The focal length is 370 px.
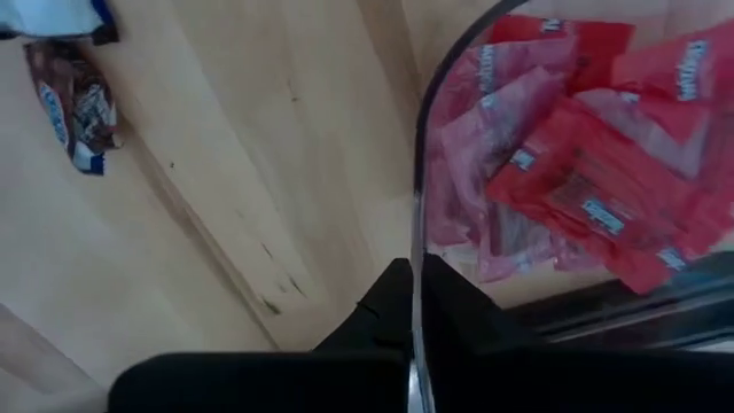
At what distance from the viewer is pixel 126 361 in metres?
0.26

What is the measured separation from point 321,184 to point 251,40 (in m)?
0.07

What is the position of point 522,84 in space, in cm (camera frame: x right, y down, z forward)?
(6.5, -5.3, 15.8)

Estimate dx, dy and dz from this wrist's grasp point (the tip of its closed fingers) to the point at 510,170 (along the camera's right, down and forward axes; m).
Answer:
(0.052, -0.036, 0.058)

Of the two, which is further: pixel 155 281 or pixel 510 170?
pixel 155 281

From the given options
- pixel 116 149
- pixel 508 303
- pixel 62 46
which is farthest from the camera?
pixel 508 303

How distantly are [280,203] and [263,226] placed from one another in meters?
0.02

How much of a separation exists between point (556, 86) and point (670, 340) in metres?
0.23

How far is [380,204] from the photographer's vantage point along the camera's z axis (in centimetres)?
20.8

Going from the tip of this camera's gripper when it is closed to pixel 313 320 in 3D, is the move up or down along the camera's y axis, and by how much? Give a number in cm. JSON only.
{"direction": "down", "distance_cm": 5.6}

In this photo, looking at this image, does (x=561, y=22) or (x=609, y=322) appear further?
(x=609, y=322)

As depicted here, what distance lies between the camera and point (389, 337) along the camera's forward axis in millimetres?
62

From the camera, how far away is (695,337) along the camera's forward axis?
26.8 cm

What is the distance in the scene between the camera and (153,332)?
246 millimetres

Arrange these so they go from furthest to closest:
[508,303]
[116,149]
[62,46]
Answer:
1. [508,303]
2. [116,149]
3. [62,46]

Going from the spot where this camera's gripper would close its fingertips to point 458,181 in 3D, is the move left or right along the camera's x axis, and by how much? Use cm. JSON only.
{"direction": "right", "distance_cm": 3.0}

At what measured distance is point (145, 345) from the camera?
0.25 metres

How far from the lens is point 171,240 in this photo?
210mm

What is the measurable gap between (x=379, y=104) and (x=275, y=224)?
0.09 m

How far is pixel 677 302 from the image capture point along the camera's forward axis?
249 millimetres

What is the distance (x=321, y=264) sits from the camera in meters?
0.23

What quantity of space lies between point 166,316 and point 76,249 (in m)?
0.07

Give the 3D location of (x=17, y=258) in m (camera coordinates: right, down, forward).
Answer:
(-0.199, 0.028, 0.208)

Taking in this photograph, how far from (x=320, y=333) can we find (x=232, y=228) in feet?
0.33

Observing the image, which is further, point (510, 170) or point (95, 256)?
point (95, 256)

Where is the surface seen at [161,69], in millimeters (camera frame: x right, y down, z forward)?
(-92, -62, 163)

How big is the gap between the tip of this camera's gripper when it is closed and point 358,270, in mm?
125
